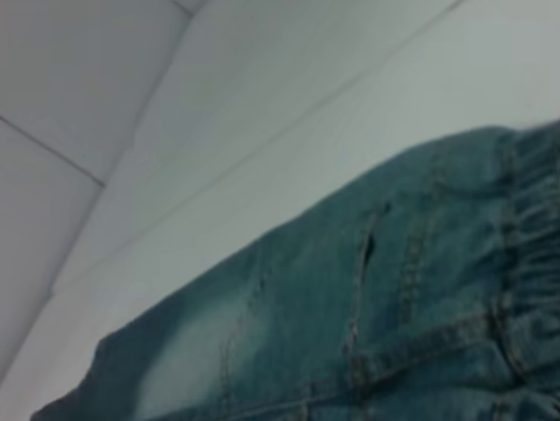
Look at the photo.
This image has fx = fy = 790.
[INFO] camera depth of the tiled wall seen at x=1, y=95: 110.7 centimeters
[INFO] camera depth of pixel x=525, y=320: 29.9 centimeters
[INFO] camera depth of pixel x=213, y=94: 95.1 centimeters
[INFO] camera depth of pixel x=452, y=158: 41.4 centimeters
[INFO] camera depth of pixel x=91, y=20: 122.9 centimeters
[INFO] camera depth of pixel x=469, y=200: 38.3 centimeters
